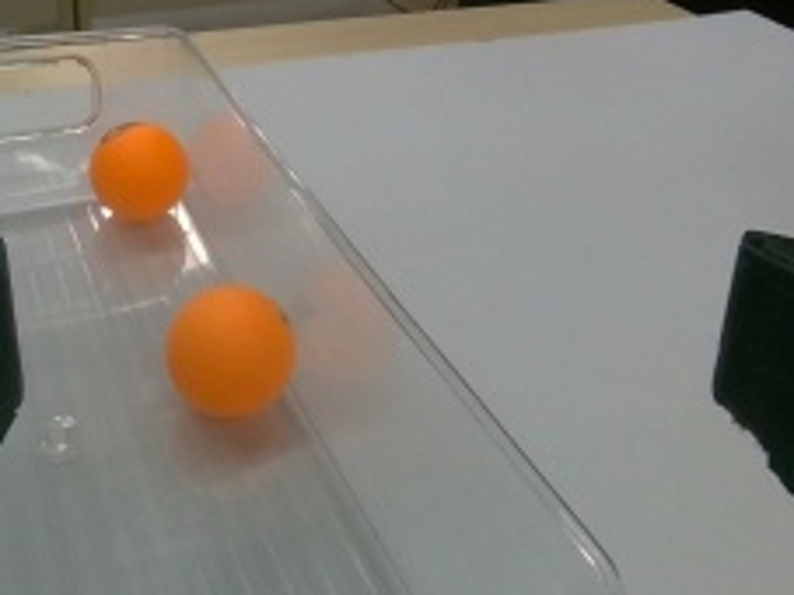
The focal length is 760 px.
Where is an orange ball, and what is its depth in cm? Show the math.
Position in the image: (232, 341)
Opposite edges: (229, 285), (229, 414)
Size in pixels = 414 - 285 = 129 px
Real size: about 3.8 cm
Distance = focal length * real size / size in pixels = 760 * 3.8 / 129 = 22.4 cm
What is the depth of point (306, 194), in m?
0.217
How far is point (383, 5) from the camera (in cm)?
187.3
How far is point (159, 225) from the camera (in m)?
0.325
